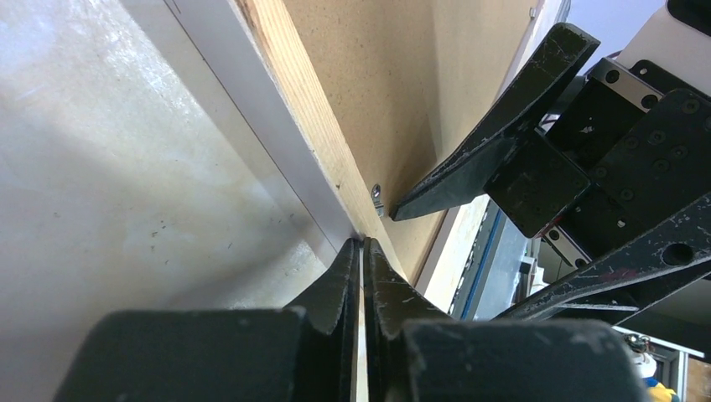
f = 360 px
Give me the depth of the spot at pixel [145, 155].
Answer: About 8.7 centimetres
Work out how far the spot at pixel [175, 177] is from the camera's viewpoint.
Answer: About 9.4 centimetres
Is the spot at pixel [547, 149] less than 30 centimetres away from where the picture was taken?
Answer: Yes
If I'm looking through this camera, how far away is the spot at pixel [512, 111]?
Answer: About 17.5 centimetres
